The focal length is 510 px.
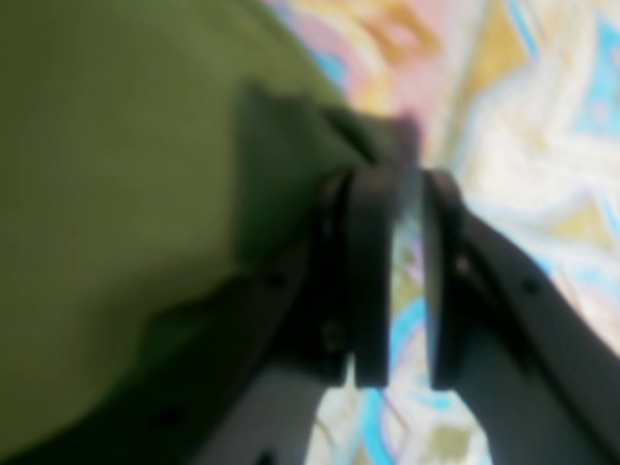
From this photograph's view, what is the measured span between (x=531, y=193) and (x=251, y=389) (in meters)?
0.09

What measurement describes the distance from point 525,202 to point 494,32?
4.1 centimetres

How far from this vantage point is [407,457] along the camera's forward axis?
0.14m

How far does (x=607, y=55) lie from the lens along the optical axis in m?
0.11

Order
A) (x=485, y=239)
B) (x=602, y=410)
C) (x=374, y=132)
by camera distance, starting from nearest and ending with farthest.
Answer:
(x=602, y=410) < (x=485, y=239) < (x=374, y=132)

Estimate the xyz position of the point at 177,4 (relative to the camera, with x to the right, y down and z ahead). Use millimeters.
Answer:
(-27, -48, 113)

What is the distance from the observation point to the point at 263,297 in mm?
83

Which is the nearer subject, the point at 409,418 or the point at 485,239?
the point at 485,239

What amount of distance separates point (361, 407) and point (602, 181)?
3.47 inches

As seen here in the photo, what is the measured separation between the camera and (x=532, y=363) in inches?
2.48

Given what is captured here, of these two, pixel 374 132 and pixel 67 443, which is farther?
pixel 374 132

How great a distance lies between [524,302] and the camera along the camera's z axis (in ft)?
0.24

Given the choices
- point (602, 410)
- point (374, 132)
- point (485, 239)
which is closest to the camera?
point (602, 410)

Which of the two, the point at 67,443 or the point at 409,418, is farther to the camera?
the point at 409,418

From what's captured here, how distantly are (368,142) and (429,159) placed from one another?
1.5cm

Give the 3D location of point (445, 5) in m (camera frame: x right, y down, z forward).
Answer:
(0.031, -0.052, 0.113)

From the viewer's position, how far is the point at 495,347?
76 millimetres

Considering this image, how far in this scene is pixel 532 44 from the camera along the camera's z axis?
0.11 metres

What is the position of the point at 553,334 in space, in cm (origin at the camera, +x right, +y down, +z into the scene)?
(3.4, 1.4, 6.6)

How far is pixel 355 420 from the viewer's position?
0.466 ft

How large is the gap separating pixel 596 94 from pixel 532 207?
31 mm

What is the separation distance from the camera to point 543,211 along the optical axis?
0.12m
